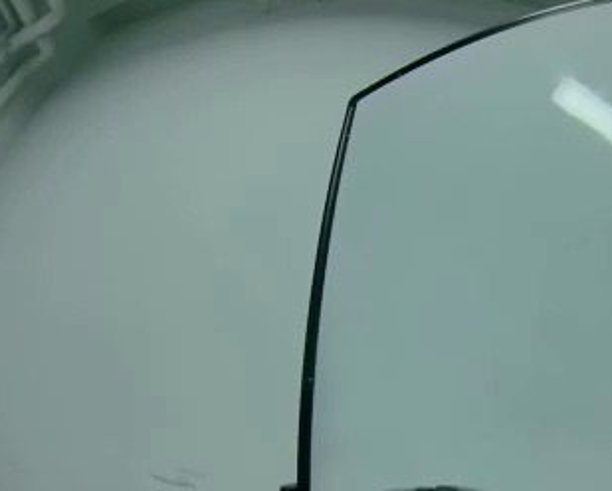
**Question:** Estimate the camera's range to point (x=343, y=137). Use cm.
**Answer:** 46.4

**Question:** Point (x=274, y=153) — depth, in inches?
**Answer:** 27.9

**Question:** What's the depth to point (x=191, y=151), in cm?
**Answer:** 95.0

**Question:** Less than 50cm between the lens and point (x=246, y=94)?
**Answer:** No

